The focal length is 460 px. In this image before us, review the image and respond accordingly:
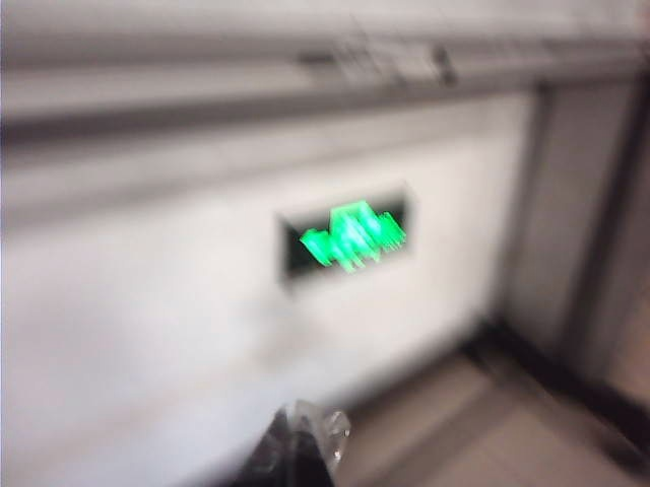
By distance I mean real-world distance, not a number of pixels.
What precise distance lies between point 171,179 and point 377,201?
19.22 inches

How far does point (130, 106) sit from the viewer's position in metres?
0.340

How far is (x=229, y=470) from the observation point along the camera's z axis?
1.100 metres

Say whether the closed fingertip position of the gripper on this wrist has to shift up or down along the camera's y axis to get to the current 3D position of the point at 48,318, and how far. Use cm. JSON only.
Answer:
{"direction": "down", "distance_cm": 7.2}

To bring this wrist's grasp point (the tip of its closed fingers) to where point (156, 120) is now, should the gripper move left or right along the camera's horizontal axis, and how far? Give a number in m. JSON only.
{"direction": "left", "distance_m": 0.126}

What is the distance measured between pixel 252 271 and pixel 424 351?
80.2 cm

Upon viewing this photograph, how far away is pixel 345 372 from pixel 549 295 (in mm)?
694

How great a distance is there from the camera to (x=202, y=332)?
886 mm

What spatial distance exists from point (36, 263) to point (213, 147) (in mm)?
306

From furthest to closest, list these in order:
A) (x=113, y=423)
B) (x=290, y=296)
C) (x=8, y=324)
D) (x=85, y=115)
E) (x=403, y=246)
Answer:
(x=403, y=246) > (x=290, y=296) > (x=113, y=423) > (x=8, y=324) > (x=85, y=115)

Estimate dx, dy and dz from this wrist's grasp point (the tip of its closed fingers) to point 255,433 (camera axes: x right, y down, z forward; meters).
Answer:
(-0.178, 0.415, 1.014)

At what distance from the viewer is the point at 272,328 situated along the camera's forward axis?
100.4 cm

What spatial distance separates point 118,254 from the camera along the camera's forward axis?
2.364ft

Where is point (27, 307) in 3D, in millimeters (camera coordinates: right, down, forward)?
(-440, 91, 667)

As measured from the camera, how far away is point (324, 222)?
97.7 centimetres

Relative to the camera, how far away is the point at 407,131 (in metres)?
1.033

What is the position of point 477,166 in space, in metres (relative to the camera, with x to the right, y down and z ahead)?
(0.397, -0.215, 1.271)

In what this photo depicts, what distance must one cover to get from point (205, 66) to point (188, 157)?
14.70 inches

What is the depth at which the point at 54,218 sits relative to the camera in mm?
642

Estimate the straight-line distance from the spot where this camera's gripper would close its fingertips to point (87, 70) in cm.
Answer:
32.2

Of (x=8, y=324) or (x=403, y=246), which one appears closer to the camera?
(x=8, y=324)

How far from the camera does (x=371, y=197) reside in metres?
1.041

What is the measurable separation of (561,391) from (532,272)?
37.6 cm

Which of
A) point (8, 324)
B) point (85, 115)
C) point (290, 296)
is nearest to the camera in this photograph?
point (85, 115)

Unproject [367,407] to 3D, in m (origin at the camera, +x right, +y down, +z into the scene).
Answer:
(0.101, 0.491, 1.394)

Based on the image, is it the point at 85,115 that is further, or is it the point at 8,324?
the point at 8,324

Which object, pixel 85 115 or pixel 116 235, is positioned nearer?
pixel 85 115
